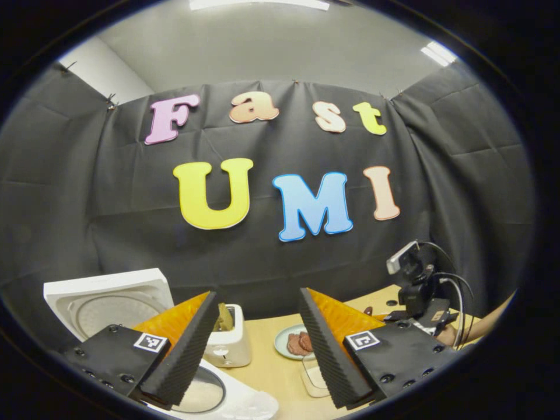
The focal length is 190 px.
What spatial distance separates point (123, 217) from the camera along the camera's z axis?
2.104 feet

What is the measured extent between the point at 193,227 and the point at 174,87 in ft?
8.20

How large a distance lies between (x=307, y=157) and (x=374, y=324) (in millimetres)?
862

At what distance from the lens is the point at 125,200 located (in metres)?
0.66

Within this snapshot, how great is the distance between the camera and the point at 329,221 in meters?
0.86

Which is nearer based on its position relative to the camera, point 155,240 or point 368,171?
point 155,240

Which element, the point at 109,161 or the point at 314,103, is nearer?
the point at 109,161

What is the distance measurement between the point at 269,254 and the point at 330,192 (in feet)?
1.42

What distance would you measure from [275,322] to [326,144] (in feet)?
3.24

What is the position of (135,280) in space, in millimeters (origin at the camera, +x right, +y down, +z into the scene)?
(-245, 140, 226)

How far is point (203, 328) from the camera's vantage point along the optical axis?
0.09 metres

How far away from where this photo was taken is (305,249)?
83.2 centimetres

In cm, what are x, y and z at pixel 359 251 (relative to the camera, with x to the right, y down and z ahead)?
(41.0, 23.3, 87.6)

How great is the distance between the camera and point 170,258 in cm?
68.9

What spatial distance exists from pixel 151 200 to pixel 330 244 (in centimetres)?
86.8

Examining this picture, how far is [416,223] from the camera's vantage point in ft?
3.14

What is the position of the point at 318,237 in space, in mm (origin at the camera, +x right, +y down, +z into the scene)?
(182, 141, 845)

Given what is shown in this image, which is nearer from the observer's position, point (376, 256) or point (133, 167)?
point (133, 167)

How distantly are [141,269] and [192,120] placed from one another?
2.881 ft

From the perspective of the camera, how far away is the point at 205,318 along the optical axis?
99 mm

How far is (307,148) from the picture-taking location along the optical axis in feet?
2.83
